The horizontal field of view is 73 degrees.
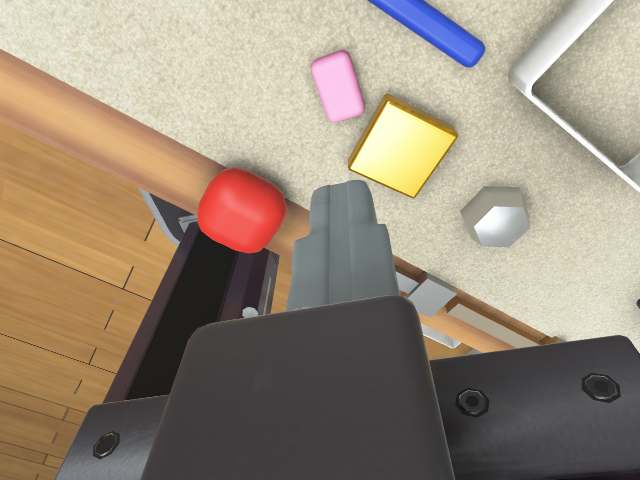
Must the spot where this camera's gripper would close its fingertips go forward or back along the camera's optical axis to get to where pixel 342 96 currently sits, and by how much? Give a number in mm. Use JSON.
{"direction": "forward", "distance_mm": 138}

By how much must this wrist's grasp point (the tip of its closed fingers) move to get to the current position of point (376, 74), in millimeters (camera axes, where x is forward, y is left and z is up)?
(138, -29, 104)

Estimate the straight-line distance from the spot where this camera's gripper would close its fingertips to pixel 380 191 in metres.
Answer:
0.20

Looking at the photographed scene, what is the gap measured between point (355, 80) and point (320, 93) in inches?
0.99

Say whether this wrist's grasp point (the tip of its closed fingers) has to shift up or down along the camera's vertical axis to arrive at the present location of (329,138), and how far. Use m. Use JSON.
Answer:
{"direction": "up", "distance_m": 0.067}

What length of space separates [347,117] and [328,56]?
0.04 metres

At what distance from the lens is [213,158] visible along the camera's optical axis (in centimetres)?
33.7

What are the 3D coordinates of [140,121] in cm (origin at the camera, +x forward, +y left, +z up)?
(32.1, 13.3, 8.8)

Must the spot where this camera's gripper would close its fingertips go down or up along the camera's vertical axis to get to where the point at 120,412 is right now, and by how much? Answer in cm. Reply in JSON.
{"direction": "down", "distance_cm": 4.0}

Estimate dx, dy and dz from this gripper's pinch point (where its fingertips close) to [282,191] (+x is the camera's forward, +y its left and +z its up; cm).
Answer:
(19.5, 4.0, 3.1)

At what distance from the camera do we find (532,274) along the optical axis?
1.303 ft

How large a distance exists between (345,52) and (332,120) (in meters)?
0.04

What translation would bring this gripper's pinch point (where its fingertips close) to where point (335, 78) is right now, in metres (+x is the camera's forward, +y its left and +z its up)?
(0.131, -0.001, 0.099)

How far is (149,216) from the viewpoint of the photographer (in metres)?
1.40

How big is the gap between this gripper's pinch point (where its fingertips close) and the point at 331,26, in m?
0.18

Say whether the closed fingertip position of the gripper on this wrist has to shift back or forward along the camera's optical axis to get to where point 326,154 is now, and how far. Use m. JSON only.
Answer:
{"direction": "forward", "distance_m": 0.174}

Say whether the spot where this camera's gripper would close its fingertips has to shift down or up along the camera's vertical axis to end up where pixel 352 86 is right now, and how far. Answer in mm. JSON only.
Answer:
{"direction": "up", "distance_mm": 95}

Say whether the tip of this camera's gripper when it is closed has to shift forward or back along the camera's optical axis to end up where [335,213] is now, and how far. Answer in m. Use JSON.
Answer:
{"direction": "back", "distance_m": 0.023}

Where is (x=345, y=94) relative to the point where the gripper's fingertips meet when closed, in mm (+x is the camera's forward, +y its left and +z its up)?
(137, -8, 90)

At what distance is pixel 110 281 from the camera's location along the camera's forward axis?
157.7 cm
